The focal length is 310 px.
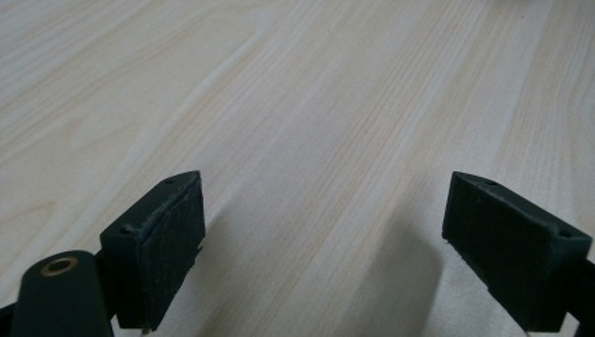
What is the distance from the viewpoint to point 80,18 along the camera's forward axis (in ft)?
0.51

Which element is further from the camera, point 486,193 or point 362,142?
point 362,142

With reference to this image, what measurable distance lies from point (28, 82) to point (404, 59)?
0.17m

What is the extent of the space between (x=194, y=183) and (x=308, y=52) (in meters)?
0.09

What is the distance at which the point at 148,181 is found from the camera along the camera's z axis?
0.376ft

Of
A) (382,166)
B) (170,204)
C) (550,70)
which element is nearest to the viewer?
(170,204)

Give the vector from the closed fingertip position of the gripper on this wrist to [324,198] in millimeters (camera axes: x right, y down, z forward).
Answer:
(1, 4, 0)

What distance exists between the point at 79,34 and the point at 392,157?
0.16 m

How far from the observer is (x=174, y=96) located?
0.13 m

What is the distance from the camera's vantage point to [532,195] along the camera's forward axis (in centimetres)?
11.6

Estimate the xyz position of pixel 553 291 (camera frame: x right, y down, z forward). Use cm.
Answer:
(5.3, 2.5, 6.3)

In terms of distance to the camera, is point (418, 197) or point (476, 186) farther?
point (418, 197)

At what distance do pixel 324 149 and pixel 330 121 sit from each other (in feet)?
0.05

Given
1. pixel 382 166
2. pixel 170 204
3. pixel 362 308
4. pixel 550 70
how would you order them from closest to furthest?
pixel 170 204 → pixel 362 308 → pixel 382 166 → pixel 550 70

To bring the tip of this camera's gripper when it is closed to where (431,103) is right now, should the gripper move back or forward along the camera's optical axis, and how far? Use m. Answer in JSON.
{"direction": "forward", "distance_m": 0.022}

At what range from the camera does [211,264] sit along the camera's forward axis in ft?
0.34

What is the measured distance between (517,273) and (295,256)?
0.204 feet

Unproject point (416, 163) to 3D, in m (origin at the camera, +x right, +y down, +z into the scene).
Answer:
(0.047, -0.002, 0.121)

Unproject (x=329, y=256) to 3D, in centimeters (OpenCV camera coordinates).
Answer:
(1.1, 3.0, 10.5)

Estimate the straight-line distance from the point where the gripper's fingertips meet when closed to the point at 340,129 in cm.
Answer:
2.9

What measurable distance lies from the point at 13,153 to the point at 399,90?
16.1 cm

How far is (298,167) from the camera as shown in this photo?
4.68 inches

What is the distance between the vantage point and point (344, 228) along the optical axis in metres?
0.11

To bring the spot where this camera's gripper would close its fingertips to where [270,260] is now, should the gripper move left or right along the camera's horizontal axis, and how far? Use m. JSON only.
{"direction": "left", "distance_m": 0.019}

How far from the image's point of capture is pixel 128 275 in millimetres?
61

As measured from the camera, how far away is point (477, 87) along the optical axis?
5.52 inches

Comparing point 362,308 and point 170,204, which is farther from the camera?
point 362,308
